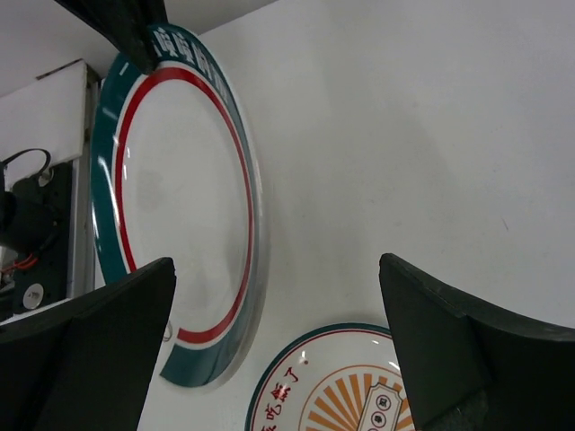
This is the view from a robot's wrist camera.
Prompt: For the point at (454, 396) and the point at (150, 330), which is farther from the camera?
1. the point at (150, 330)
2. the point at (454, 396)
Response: 1. the point at (150, 330)

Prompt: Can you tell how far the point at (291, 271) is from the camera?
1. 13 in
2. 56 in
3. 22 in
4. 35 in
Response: 1. 13 in

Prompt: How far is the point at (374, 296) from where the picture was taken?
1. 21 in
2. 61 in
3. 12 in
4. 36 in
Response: 3. 12 in

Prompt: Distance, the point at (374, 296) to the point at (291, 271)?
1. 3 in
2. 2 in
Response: 1. 3 in

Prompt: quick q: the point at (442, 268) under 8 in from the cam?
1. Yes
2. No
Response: 2. No

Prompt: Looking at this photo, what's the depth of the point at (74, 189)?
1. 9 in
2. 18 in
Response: 2. 18 in

